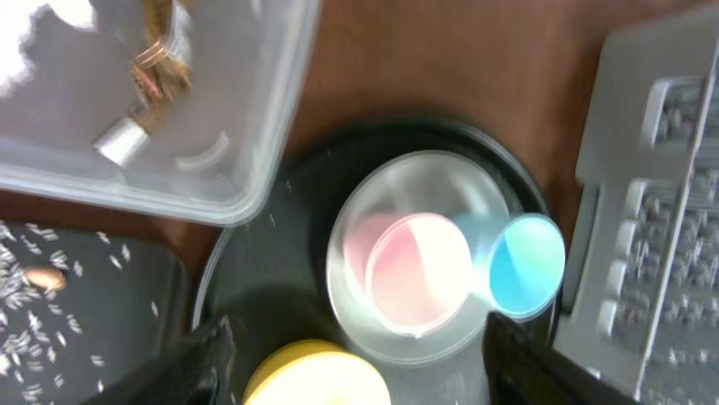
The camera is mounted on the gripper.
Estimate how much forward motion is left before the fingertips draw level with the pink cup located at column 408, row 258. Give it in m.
Something like 0.128 meters.

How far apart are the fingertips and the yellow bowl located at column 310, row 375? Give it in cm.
About 19.3 centimeters straight-line.

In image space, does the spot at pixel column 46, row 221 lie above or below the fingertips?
The spot at pixel column 46, row 221 appears above the fingertips in the photo.

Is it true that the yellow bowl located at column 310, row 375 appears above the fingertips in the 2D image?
No.

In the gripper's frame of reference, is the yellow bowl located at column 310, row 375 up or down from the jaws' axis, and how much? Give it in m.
You'd move 0.154 meters down.

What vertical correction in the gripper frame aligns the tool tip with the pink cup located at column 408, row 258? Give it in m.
Move the gripper 0.065 meters down.

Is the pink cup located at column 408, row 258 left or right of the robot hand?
My answer: right.

